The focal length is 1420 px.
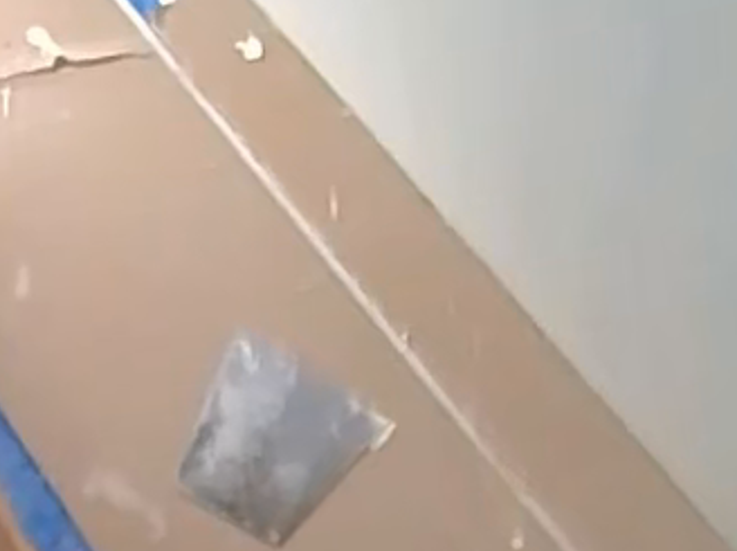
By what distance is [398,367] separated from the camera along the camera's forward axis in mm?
865

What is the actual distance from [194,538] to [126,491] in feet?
0.166

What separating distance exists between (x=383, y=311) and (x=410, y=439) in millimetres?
85

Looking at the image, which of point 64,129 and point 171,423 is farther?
point 64,129

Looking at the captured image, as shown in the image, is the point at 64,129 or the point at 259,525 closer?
the point at 259,525

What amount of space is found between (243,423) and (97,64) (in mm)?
282

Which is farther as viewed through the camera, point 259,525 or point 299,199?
point 299,199

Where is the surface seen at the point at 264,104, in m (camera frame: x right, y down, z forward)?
(-0.071, -0.116, 0.963)

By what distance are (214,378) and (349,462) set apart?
0.100 meters

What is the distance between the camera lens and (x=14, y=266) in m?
0.914

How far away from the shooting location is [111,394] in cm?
87.8

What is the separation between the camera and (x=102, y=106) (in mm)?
963

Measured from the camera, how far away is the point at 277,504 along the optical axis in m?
0.848

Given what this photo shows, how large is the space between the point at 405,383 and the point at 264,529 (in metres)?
0.122

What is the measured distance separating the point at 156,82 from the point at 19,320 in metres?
0.193

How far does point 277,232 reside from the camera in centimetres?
92.0

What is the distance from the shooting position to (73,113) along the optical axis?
96.6 centimetres

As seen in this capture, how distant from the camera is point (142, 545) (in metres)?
0.845

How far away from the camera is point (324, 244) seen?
2.990 ft

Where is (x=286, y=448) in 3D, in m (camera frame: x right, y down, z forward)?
(-0.050, 0.105, 0.858)

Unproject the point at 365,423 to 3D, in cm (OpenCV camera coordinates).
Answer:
(-0.2, 9.0, 85.8)
